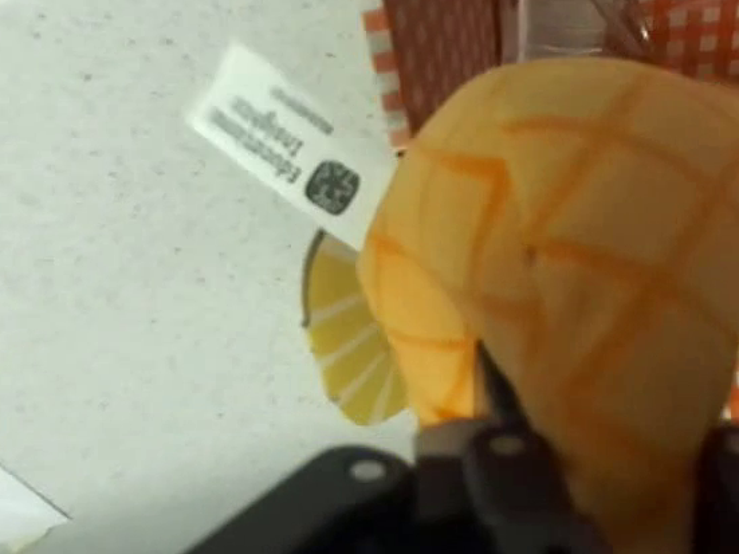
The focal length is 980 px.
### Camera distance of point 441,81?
Around 253 mm.

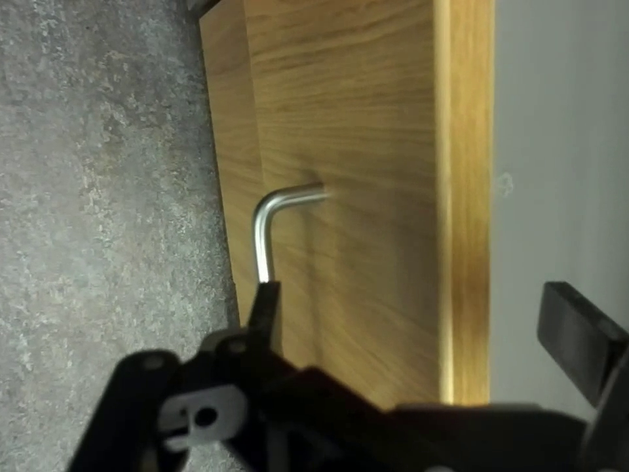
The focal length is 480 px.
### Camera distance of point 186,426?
Around 113 mm.

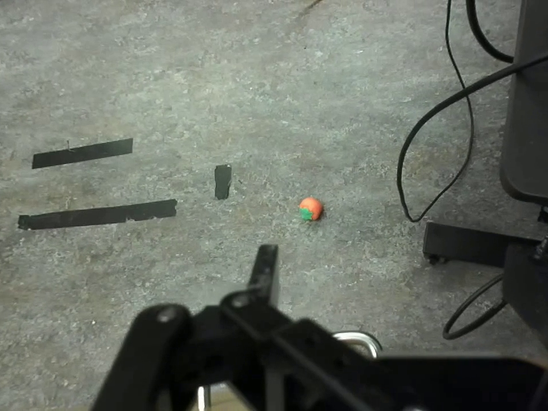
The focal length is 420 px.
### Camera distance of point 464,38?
Around 1034 mm.

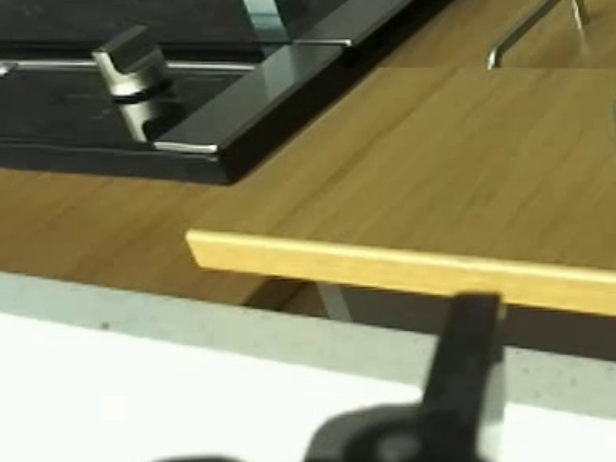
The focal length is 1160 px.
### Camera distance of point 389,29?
Around 732 mm.

